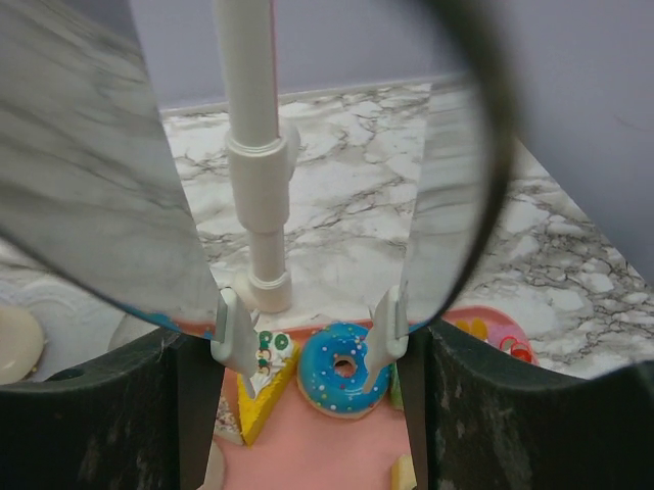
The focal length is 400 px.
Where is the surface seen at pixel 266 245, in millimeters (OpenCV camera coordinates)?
(-43, -2, 270)

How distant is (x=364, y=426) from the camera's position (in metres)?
0.29

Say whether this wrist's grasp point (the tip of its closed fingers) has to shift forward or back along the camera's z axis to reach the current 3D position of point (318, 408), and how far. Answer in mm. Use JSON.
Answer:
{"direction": "forward", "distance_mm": 134}

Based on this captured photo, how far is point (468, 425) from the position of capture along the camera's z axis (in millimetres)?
72

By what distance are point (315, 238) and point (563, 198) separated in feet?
0.92

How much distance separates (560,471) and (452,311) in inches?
11.80

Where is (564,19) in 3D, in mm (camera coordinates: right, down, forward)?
(268, -261, 452)

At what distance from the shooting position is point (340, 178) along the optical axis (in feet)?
1.49

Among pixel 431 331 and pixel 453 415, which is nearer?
pixel 453 415

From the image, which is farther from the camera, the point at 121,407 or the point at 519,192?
the point at 519,192

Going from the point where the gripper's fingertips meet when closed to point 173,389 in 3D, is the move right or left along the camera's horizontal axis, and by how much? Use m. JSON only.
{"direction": "left", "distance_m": 0.031}

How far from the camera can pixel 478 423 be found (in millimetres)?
67

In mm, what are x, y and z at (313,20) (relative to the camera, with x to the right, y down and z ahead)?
(-22, -289, 505)

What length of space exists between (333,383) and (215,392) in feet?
0.54

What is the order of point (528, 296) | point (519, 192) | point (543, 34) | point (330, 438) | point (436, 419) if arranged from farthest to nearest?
point (543, 34), point (519, 192), point (528, 296), point (330, 438), point (436, 419)

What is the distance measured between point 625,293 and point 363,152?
0.30 m

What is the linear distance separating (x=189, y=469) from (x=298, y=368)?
189mm

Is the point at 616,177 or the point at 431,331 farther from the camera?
the point at 616,177

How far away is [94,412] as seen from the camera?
63 millimetres

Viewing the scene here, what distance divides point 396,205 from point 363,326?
158mm

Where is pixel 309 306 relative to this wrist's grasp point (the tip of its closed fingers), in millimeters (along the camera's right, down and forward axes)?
(-13, 32, 200)

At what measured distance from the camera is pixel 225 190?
43.8cm

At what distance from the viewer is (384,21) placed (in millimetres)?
529

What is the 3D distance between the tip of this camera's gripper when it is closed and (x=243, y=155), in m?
0.10

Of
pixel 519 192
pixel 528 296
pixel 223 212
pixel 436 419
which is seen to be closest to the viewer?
pixel 436 419

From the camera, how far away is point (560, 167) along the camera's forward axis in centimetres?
49.5

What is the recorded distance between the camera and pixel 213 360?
0.406 ft
